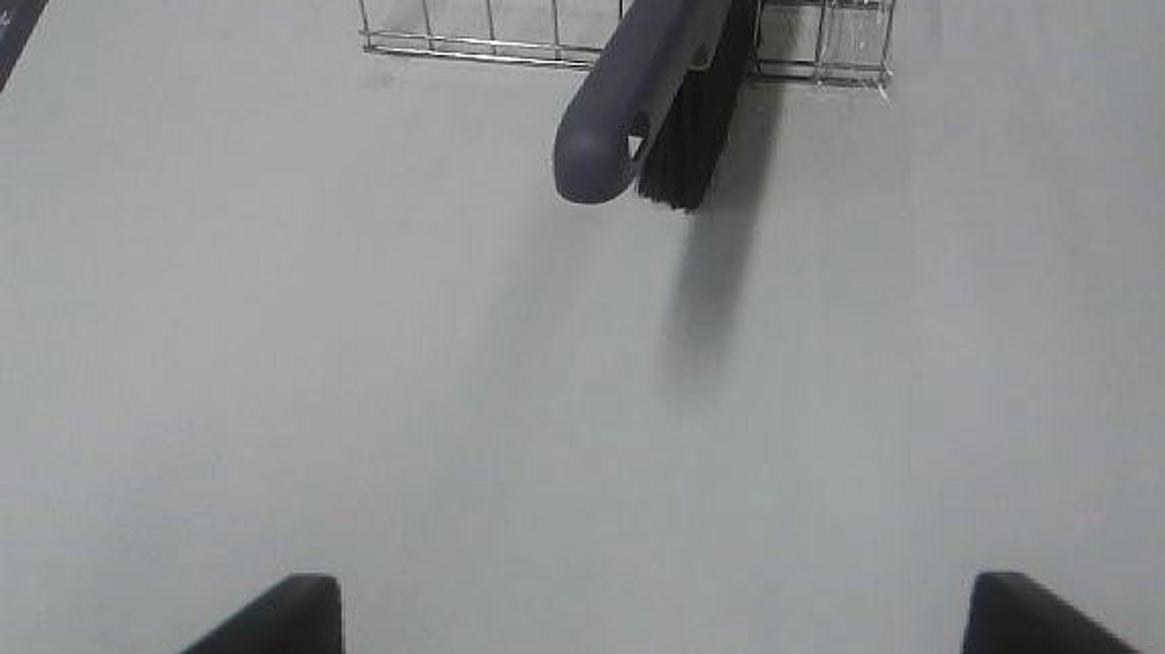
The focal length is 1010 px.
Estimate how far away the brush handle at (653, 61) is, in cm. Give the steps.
Actual size: about 3.0 cm
Edges: (613, 36), (682, 79)
Apparent size = sqrt((682 - 613)^2 + (79 - 36)^2) = 81 px
Distance from the camera = focal length * actual size / apparent size = 1010 * 3.0 / 81 = 37.4 cm
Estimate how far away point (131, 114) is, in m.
0.538
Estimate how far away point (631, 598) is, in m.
0.367
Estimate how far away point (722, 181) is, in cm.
51.3
